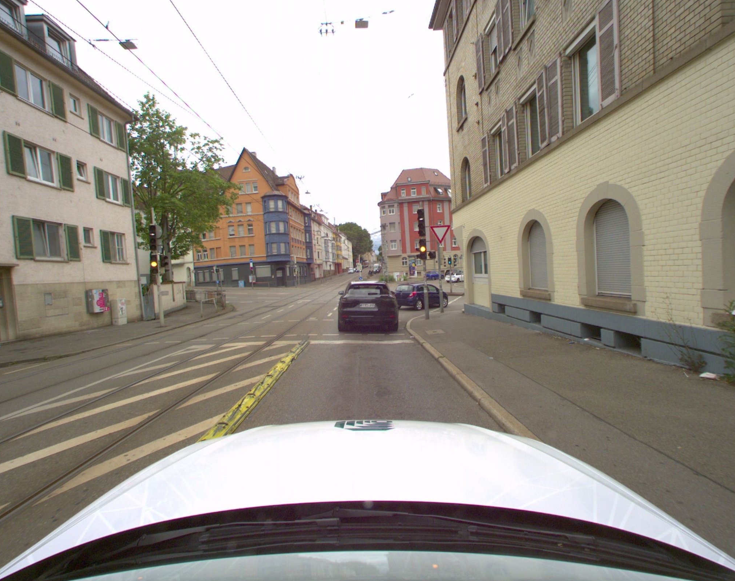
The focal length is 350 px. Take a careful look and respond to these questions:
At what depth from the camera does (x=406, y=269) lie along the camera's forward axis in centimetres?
6814

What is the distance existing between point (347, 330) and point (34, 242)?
1226 centimetres

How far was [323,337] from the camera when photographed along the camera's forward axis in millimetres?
10395

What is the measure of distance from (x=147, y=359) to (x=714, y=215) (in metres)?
10.2

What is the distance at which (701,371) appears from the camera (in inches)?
182

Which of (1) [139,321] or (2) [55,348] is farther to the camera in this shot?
(1) [139,321]

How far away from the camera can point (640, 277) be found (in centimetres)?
561

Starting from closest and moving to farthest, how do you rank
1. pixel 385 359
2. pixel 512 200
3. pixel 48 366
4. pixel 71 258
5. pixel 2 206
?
pixel 385 359, pixel 48 366, pixel 512 200, pixel 2 206, pixel 71 258

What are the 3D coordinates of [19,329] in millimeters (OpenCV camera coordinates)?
(-12259, 1355, 12114)

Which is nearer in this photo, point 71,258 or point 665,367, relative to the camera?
point 665,367

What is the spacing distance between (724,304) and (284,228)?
55132 mm

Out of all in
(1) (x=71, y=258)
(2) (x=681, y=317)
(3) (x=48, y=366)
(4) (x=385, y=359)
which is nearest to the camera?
(2) (x=681, y=317)

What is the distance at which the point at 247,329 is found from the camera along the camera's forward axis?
12.6 metres

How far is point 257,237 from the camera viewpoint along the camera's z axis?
184 feet

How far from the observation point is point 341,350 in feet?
26.9

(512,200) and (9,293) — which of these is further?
(9,293)

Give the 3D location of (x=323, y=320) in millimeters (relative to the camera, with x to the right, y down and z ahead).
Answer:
(-1830, 1230, 14555)

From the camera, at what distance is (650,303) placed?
5486 mm

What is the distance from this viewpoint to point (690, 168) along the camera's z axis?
469 cm

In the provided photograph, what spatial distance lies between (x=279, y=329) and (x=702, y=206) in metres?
10.9

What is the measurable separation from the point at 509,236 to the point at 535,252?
119 centimetres

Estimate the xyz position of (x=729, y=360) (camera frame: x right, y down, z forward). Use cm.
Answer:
(425, 81, 428)

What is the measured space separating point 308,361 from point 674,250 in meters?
6.16
